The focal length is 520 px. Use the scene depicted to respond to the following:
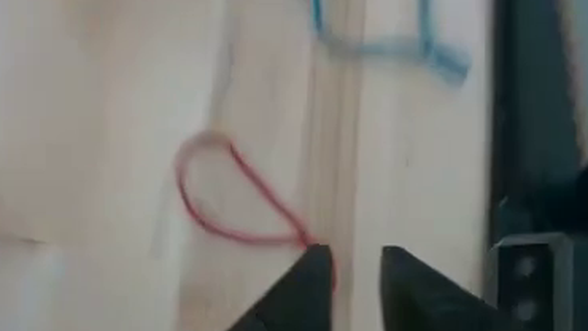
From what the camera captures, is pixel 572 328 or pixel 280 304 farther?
pixel 572 328

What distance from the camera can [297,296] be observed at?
79 millimetres

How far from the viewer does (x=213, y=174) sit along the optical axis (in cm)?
23.2

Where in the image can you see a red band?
(234, 190)

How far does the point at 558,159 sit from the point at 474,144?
0.176 ft

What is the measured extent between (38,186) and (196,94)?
7.7cm

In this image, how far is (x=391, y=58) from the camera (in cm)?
26.6

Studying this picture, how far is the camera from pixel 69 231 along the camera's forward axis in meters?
0.213

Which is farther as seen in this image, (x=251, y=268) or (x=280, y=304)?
(x=251, y=268)

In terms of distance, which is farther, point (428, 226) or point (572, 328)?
point (428, 226)

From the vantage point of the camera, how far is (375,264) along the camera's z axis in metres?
0.241

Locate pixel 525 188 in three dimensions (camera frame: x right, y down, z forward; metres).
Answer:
(0.123, 0.012, 0.270)

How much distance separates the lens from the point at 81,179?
0.218 metres

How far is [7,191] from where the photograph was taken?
0.211 metres

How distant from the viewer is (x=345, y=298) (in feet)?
0.770

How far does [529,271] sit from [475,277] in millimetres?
28

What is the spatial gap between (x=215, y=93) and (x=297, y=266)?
0.160 m

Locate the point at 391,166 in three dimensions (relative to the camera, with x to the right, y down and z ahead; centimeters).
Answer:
(4.8, 0.0, 25.4)
